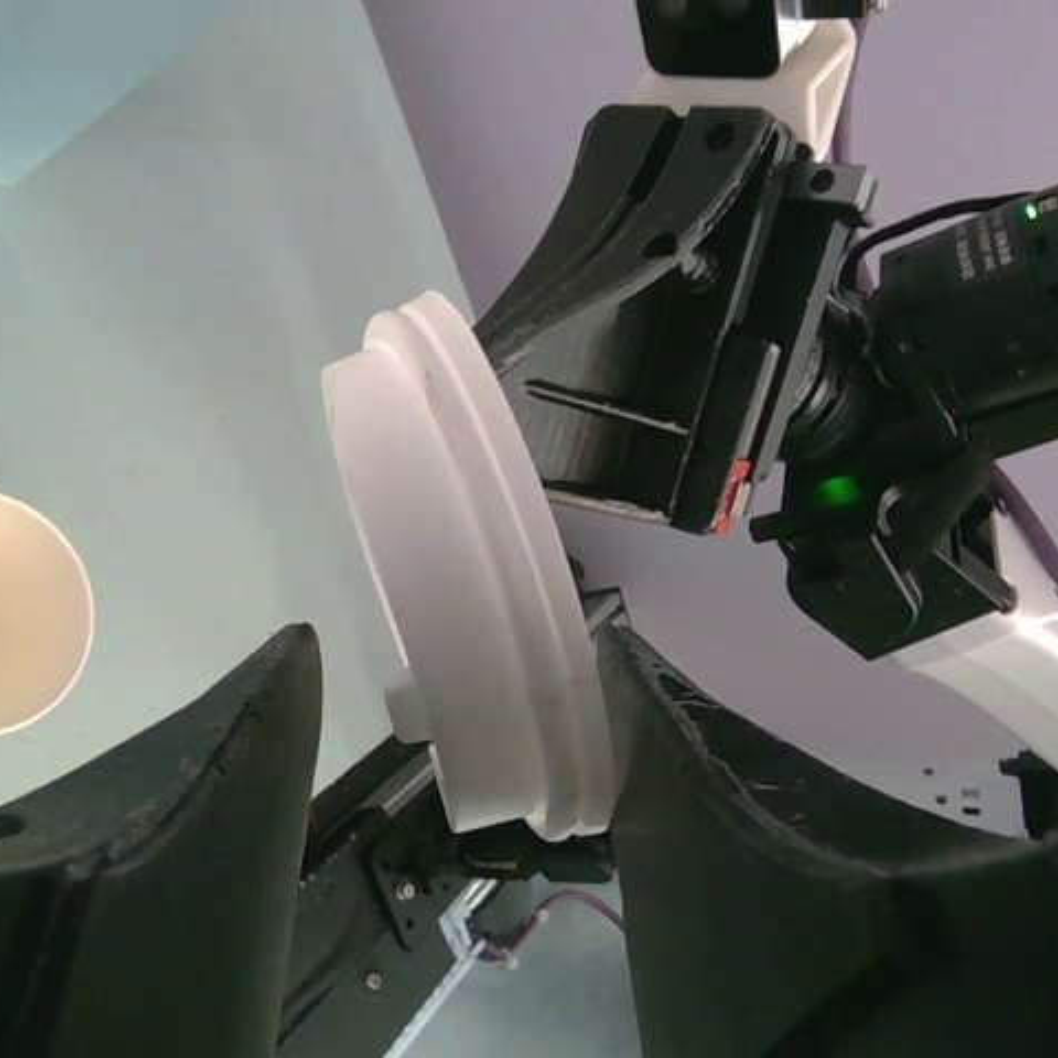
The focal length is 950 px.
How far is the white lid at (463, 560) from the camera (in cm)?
15.0
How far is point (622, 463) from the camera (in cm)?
23.8
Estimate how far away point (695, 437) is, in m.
0.23
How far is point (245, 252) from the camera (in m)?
0.60
